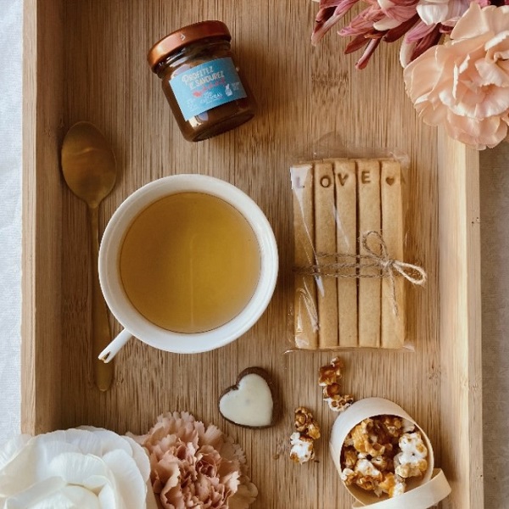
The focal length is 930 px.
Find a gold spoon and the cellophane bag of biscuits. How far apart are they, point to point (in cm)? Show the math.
Gold spoon: pixel (92, 191), depth ≈ 46.1 cm
Cellophane bag of biscuits: pixel (349, 254), depth ≈ 45.0 cm
Offset in the image plane ≈ 12.9 cm
Depth offset = 46.1 - 45.0 = 1.1 cm
Distance = √(offset in the image plane² + depth offset²) = √(12.9² + 1.1²) = 12.9 cm
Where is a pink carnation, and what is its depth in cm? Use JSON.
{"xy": [196, 465], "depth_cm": 44.4}
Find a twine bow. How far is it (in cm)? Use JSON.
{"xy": [368, 264], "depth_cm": 44.8}
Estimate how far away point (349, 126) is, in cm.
46.6
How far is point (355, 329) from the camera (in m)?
0.45
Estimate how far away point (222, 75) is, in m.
0.43
